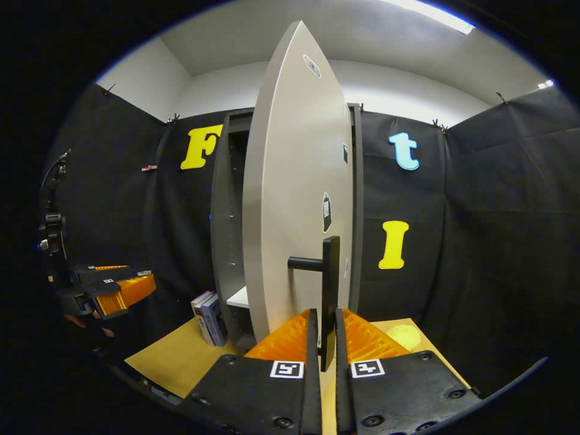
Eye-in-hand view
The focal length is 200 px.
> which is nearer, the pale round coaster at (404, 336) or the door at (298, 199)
door
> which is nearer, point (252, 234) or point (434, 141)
point (252, 234)
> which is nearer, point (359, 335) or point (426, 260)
point (359, 335)
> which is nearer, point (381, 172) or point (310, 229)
point (310, 229)
